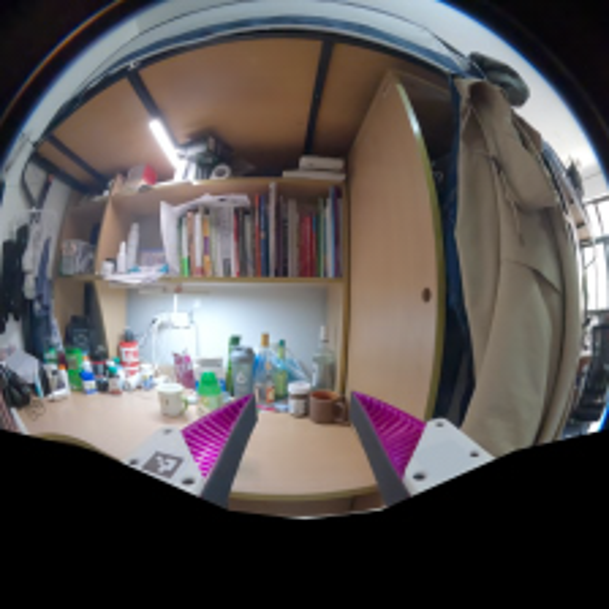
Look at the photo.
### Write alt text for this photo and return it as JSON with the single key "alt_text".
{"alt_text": "Fisheye view of a cluttered wooden desk with bottles and mugs below a shelf of books, with two gripper fingers in the foreground."}

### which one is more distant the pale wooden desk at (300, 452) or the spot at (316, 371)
the spot at (316, 371)

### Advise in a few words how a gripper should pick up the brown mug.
Grip its handle, keeping it upright.

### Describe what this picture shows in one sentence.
A gripper with magenta-lined fingers faces a wooden desk holding mugs and bottles, with a bookshelf above it and a beige coat hanging to the right.

